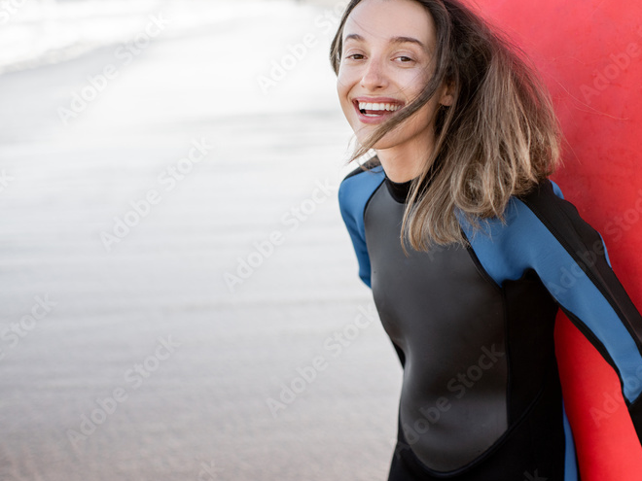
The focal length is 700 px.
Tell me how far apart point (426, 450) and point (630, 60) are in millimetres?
871

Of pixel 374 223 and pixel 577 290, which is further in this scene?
pixel 374 223

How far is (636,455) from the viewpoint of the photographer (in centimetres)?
140

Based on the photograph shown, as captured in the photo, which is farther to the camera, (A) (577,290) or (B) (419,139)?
(B) (419,139)

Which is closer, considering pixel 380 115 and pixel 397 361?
pixel 380 115

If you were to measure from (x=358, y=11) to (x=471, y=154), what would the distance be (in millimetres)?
368

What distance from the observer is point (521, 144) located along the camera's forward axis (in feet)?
4.01

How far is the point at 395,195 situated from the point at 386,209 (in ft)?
0.16

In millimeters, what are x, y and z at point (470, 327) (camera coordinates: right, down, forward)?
(283, 166, 1312)

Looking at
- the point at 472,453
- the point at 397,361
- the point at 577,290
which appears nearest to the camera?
the point at 577,290

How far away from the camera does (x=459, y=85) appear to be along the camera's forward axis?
134cm

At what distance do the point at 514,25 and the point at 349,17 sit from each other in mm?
360

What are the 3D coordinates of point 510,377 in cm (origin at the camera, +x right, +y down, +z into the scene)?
(36, 26, 132)

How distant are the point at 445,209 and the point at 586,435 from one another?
611 mm

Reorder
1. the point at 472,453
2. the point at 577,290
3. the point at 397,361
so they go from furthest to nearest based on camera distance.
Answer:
the point at 397,361 > the point at 472,453 > the point at 577,290

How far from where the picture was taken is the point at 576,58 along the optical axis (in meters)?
1.38

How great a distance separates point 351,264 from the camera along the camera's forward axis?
457 cm

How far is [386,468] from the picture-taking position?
2.70 metres

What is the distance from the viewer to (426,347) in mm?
1397

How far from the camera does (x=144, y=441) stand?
9.68 feet

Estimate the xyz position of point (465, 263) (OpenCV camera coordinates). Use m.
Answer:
(0.27, 0.04, 1.28)

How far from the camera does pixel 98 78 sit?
1136 cm

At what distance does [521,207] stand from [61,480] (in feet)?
7.41
